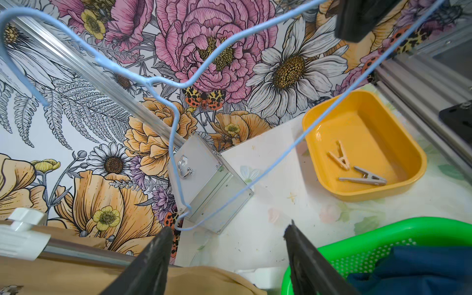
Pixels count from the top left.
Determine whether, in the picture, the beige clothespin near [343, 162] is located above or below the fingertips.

Above.

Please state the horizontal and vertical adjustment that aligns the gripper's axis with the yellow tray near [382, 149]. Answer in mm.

Right 334 mm and down 88 mm.

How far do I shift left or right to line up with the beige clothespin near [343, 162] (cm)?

Right 26.9 cm.

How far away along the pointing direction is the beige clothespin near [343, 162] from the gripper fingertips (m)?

0.271 m.

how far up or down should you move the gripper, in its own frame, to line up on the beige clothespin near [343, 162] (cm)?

Down 13.0 cm.

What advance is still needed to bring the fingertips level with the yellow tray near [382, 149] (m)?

0.256 m.

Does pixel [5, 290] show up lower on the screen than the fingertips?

Yes.

